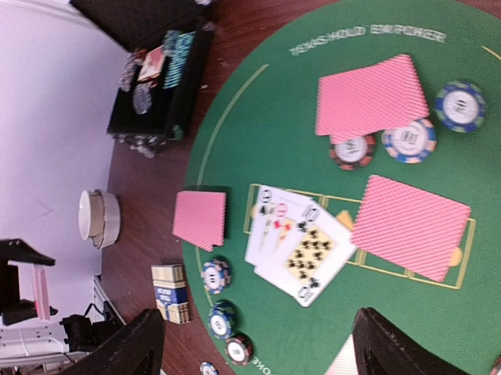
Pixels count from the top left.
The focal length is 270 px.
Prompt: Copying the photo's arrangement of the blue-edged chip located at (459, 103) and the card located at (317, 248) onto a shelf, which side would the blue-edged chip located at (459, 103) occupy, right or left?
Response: right

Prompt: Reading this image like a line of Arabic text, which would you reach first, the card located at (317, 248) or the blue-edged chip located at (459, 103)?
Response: the blue-edged chip

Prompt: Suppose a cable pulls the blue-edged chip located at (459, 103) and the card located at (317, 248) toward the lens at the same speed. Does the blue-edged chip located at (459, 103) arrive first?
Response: yes

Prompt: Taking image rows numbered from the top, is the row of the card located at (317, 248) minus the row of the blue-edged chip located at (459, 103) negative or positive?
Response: positive

